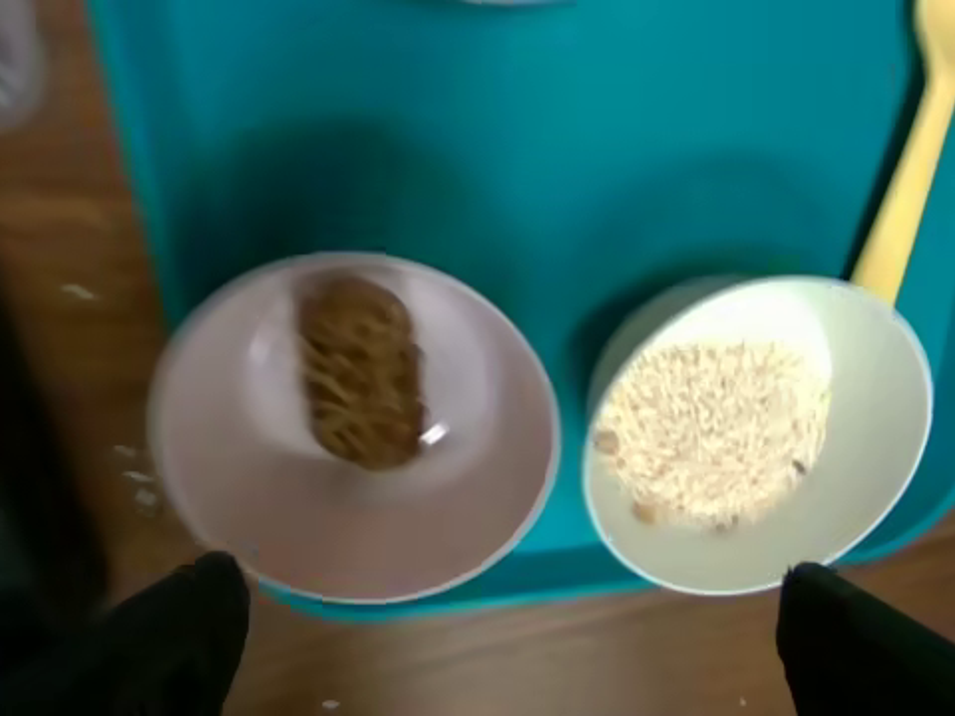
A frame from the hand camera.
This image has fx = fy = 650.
**Question:** sideways move needed to align with the yellow spoon, in inches? Use a full sentence.
**Answer:** The lateral shift required before the jaws line up with the yellow spoon is 5.6 inches right.

**Question:** sideways move needed to align with the white bowl at (806, 311), in inches? Use a full sentence.
**Answer:** The lateral shift required before the jaws line up with the white bowl at (806, 311) is 4.0 inches right.

**Question:** Measure how far the yellow spoon sits above or below the gripper's centerline in the wrist view. Report lengths in inches. Use a full sentence.
**Answer:** The TCP, moving up or down in the tool frame to center on the yellow spoon, needs to go 2.9 inches up.

